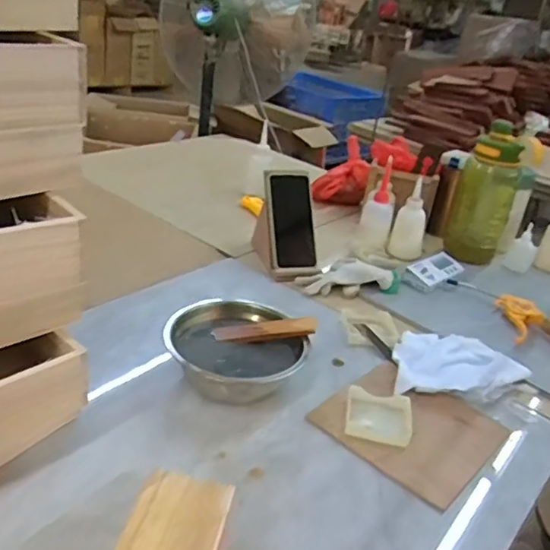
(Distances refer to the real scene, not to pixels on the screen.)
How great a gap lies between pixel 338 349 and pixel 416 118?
173.9cm

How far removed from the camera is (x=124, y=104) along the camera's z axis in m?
2.72

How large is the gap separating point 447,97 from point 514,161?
1.29 meters

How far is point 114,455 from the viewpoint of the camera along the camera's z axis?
603 millimetres

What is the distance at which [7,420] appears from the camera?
0.50m

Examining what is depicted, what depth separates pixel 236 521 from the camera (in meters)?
0.53

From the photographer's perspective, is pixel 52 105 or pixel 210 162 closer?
pixel 52 105

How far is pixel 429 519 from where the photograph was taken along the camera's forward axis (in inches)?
22.94

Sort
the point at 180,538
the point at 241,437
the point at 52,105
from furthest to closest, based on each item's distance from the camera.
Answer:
the point at 241,437
the point at 52,105
the point at 180,538

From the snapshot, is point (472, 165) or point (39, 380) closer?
point (39, 380)

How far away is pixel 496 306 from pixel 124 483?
0.70m

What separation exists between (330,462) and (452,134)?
6.129ft

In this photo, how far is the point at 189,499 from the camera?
1.404ft

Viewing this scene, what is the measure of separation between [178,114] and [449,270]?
202.7 cm

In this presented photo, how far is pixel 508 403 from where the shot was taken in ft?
2.52

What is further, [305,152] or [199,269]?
[305,152]

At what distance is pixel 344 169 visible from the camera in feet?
4.59

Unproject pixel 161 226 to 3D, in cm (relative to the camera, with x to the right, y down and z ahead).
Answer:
(-20.0, -8.5, 102.7)

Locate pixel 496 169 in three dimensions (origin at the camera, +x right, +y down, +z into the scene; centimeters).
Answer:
(41.6, -19.9, 109.7)

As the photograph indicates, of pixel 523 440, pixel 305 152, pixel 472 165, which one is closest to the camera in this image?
pixel 523 440

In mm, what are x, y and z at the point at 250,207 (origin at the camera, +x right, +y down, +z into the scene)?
(-54, -150, 1286)

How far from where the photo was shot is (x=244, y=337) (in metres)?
0.76

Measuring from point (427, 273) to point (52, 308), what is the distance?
2.237 ft
